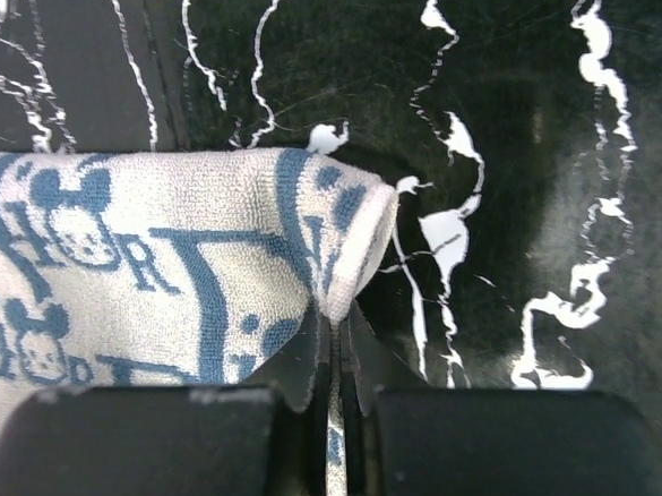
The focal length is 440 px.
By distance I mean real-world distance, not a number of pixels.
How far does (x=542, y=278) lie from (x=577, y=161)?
0.04 metres

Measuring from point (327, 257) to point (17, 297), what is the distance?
0.14m

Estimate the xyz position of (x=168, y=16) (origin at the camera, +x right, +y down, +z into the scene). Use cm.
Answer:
(-5.3, -7.5, 14.5)

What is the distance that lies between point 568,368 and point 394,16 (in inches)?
4.63

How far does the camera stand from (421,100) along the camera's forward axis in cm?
12.8

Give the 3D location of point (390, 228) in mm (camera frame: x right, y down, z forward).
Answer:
(18, -6, 134)

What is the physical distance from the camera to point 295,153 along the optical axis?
13.3 cm

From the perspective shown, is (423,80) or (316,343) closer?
(316,343)

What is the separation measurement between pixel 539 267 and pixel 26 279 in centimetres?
18.6

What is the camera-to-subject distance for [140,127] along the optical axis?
160mm

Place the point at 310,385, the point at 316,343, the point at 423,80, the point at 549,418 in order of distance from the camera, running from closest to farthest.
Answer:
1. the point at 549,418
2. the point at 310,385
3. the point at 316,343
4. the point at 423,80

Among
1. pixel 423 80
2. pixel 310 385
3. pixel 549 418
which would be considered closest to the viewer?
pixel 549 418

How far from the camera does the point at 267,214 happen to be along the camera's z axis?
0.14m

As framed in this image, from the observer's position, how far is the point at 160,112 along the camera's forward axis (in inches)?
6.13

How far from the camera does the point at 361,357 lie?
0.312 feet

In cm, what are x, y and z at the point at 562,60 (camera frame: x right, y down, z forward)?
(6.1, -4.9, 11.4)

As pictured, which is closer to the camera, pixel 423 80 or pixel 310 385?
pixel 310 385

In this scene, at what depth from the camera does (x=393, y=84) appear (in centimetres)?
12.9

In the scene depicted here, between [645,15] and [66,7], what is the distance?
179mm

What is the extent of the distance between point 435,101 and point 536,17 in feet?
0.11

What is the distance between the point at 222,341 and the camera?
15.7cm

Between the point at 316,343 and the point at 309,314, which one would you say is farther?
the point at 309,314

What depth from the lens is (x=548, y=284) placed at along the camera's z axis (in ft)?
0.43
